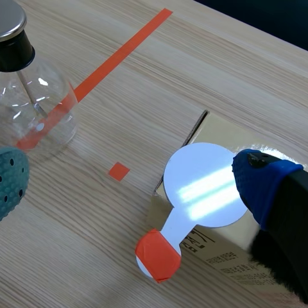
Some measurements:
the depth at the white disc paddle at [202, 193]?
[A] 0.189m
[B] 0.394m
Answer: A
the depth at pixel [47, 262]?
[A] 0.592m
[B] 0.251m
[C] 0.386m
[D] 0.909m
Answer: B
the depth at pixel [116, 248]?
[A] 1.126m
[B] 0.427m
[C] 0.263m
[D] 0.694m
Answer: C
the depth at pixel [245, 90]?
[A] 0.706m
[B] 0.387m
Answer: B
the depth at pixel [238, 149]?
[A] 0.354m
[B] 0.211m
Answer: B
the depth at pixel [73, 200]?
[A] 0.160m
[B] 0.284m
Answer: B
